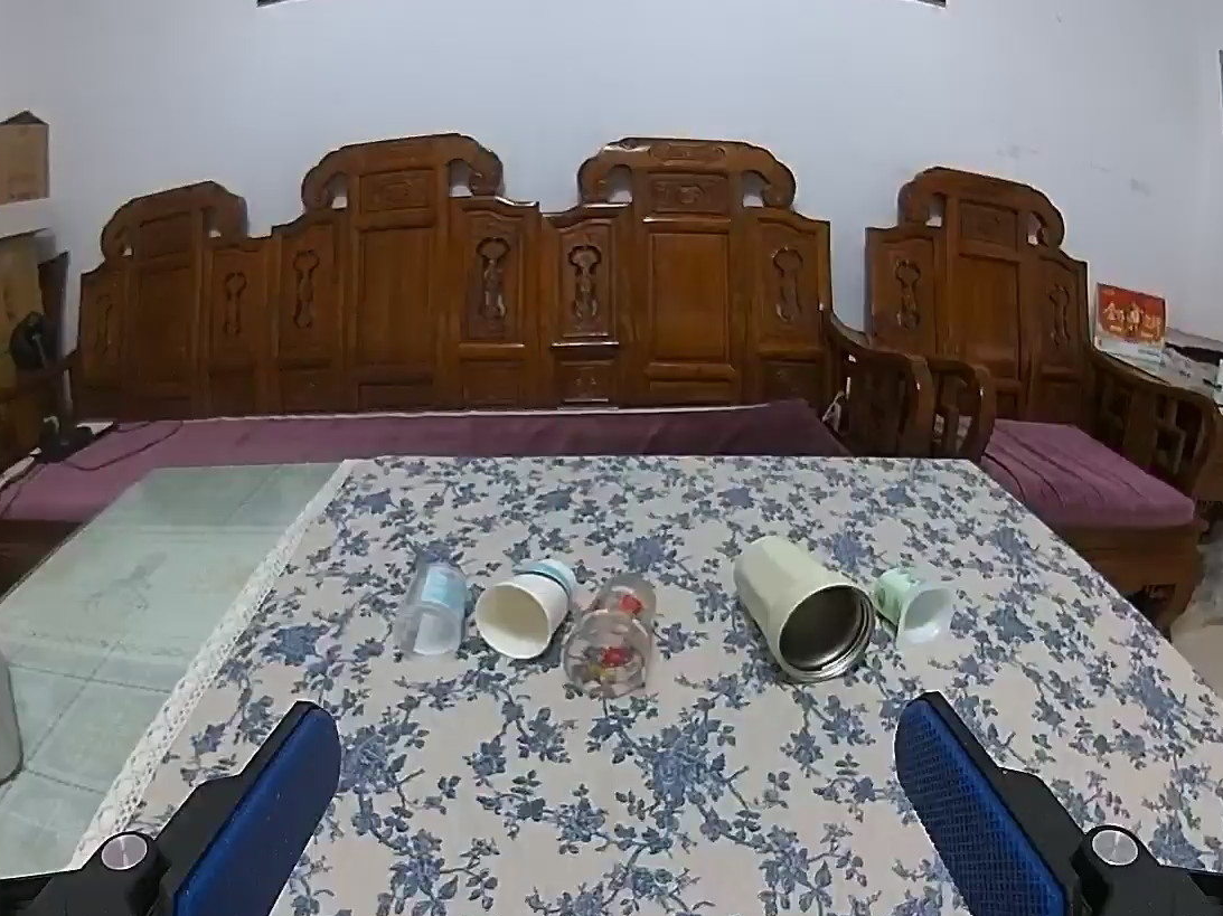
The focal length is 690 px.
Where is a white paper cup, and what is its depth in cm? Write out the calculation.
Position in the image: (521, 610)
Opposite edges: (497, 650), (551, 561)
Apparent size = √((551 - 497)² + (650 - 561)²) = 104 px
Actual size ≈ 9.3 cm
Distance from the camera = focal length × actual size / apparent size = 690 × 9.3 / 104 = 61.7 cm
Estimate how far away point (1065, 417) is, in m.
1.61
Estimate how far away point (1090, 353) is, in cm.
155.9
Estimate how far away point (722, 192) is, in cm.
152.9
